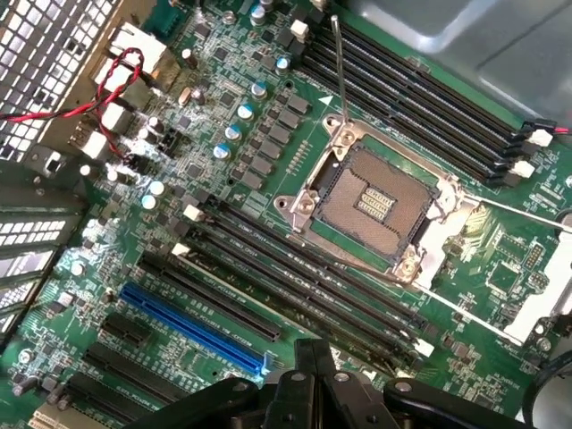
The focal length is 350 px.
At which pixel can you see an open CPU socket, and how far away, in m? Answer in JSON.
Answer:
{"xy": [375, 201], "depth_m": 0.209}

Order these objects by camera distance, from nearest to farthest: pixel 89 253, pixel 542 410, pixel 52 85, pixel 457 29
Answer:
pixel 52 85 → pixel 457 29 → pixel 89 253 → pixel 542 410

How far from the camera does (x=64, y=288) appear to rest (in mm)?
203

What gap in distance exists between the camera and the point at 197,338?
0.197 metres

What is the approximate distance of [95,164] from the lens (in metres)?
0.202

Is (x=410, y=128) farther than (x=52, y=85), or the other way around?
(x=410, y=128)

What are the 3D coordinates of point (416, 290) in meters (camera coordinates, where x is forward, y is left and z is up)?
(0.209, -0.078, -0.043)

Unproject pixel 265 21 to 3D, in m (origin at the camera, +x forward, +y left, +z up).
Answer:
(0.205, 0.011, 0.116)

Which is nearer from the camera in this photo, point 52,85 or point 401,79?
point 52,85

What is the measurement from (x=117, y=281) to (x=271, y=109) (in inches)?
5.31

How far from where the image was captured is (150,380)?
0.203 m

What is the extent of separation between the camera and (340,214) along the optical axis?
0.206m

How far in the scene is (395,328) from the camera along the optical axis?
8.14 inches

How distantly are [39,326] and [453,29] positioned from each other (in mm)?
283

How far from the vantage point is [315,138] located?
207mm

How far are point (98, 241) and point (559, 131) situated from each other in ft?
0.899

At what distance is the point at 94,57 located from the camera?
16.9 centimetres

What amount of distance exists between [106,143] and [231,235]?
0.085 metres
